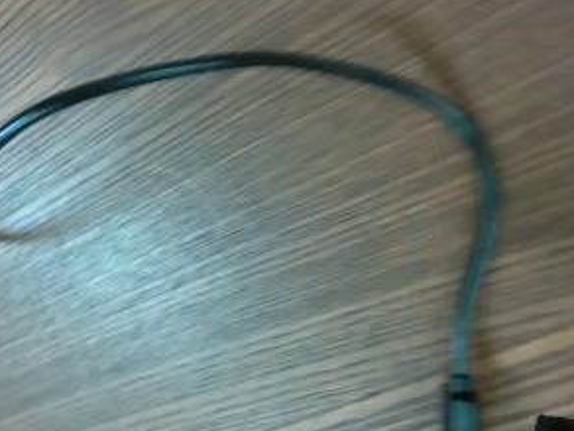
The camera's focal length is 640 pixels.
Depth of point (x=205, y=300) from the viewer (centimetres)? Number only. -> 18.9
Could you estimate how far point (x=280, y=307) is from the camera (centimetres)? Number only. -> 18.0
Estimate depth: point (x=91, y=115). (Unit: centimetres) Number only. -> 19.2
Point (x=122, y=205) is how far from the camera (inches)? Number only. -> 7.6
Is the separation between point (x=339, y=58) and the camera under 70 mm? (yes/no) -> no
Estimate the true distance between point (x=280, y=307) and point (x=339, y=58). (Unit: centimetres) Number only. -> 7.0
